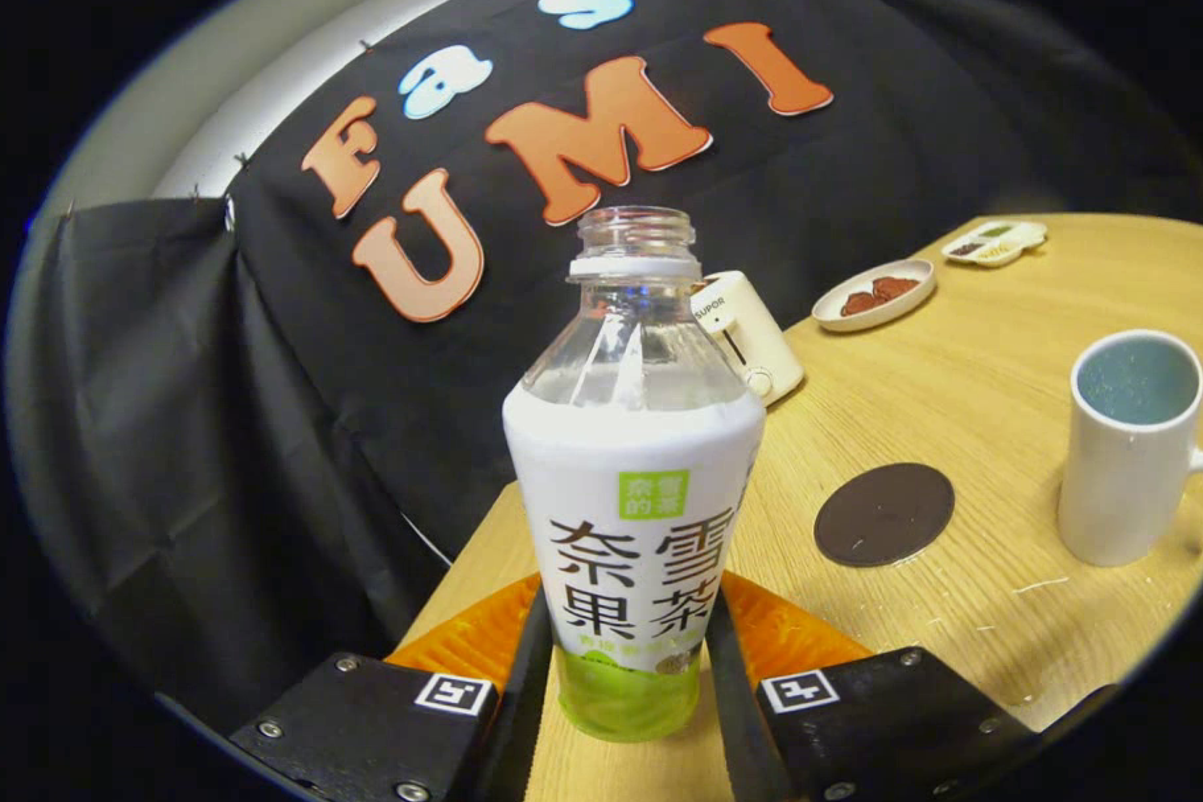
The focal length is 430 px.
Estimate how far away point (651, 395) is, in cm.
8.0
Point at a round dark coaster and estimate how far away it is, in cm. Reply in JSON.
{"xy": [882, 513], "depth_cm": 19.7}
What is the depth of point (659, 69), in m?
0.580
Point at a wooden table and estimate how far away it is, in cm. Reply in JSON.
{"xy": [963, 389], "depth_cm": 24.2}
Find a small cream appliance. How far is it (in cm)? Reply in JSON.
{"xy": [753, 337], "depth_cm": 40.5}
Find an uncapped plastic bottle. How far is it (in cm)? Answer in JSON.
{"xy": [629, 481], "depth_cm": 7.8}
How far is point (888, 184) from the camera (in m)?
0.617
